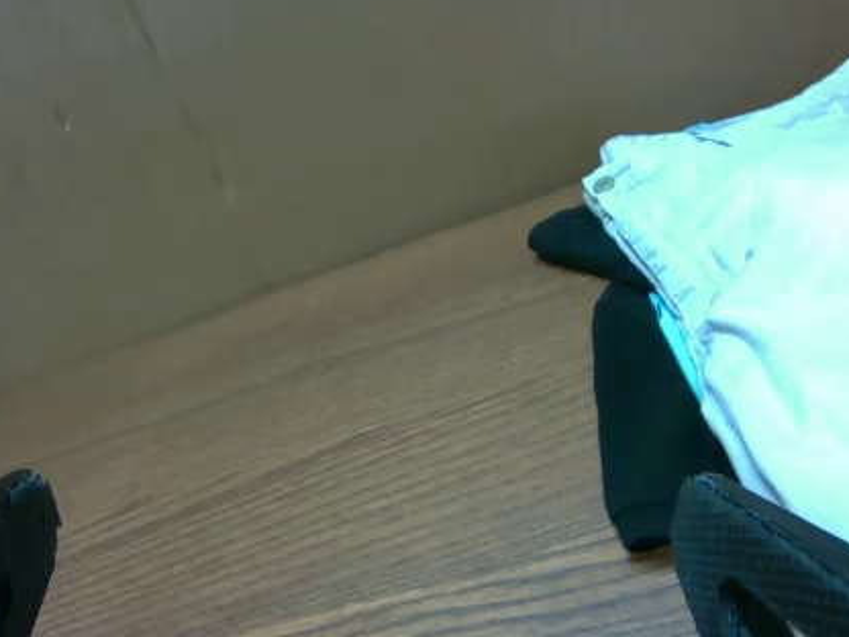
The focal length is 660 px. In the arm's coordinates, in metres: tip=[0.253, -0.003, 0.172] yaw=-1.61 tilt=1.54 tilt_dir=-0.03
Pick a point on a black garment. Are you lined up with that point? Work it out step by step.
Black garment: pixel (570, 241)
Going straight down, the gripper lands: below the picture
Offset right in the picture ~ 0.095 m
Offset up in the picture ~ 0.378 m
Picture right, in the arm's axes = (cos(yaw), sin(yaw)) = (cos(-1.61), sin(-1.61)) = (-0.039, -0.999)
Picture up, in the arm's axes = (-sin(yaw), cos(yaw)) = (0.999, -0.039)
Move = offset right * picture right + offset up * picture up = 0.095 * (-0.039, -0.999) + 0.378 * (0.999, -0.039) = (0.374, -0.110) m
New position = tip + move = (0.253, -0.003) + (0.374, -0.110) = (0.627, -0.113) m
Length of the move = sqrt(0.374**2 + (-0.110)**2) = 0.390 m
Lined up (within 0.02 m)? 0.390 >= 0.02, so no
